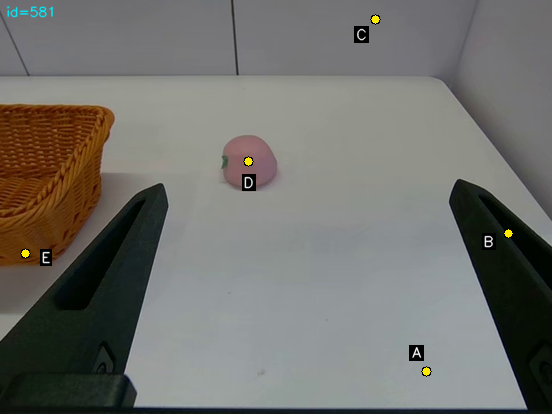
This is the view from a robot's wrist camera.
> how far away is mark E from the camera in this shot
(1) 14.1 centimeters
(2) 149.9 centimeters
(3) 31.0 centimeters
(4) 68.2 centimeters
3
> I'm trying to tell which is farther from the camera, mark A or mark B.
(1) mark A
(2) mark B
1
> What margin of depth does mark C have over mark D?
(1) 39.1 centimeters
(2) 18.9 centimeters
2
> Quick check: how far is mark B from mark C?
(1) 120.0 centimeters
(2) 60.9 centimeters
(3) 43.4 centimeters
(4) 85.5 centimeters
2
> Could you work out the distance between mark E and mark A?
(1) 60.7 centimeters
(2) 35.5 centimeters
2
